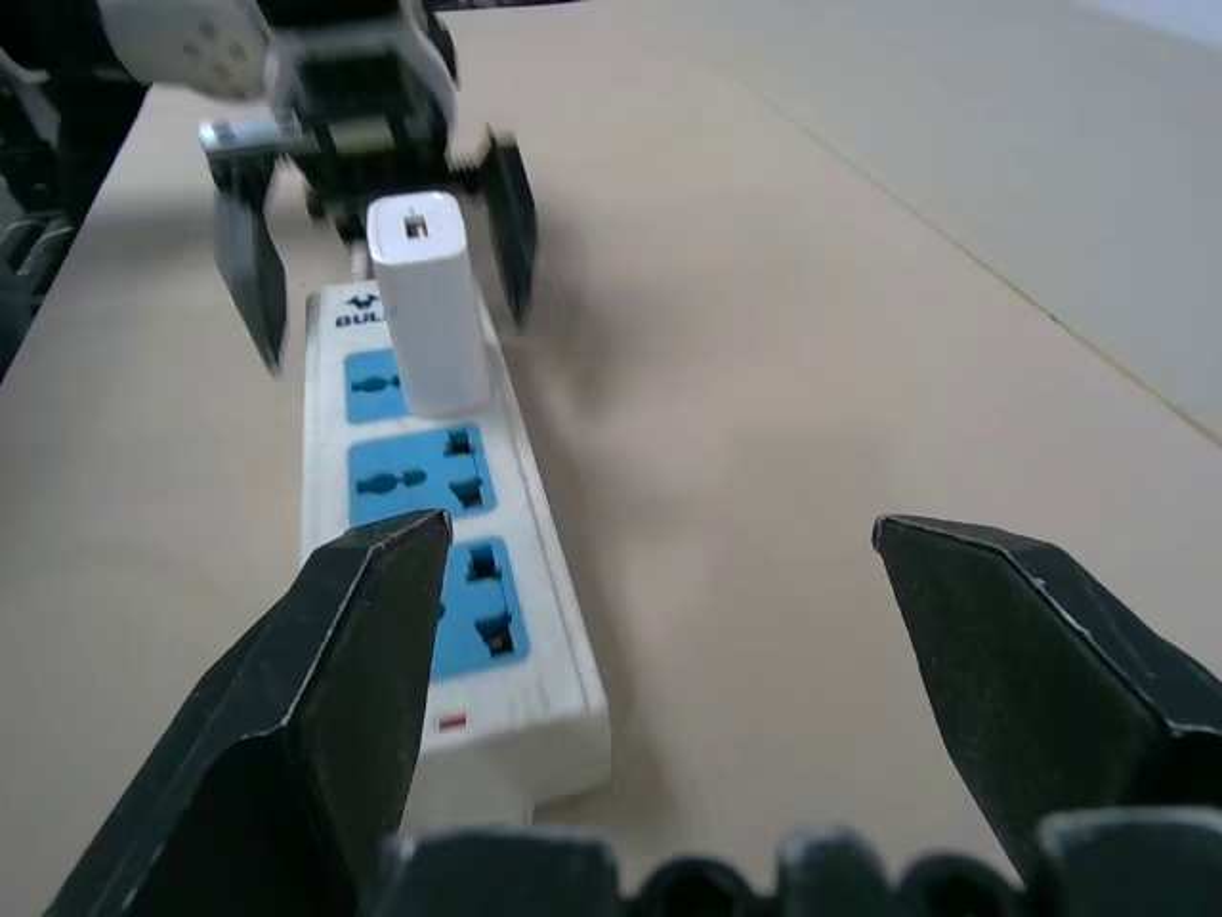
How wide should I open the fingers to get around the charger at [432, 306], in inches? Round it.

For the charger at [432, 306], the width is 1 in.

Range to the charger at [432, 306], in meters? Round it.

The distance from the camera to the charger at [432, 306] is 0.18 m.

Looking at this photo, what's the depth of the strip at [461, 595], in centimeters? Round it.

The strip at [461, 595] lies at roughly 16 cm from the camera.

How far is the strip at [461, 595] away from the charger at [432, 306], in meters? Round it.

A straight line from the strip at [461, 595] to the charger at [432, 306] would be 0.07 m long.

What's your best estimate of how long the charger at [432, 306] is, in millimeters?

The object referred to as the charger at [432, 306] is roughly 58 mm long.

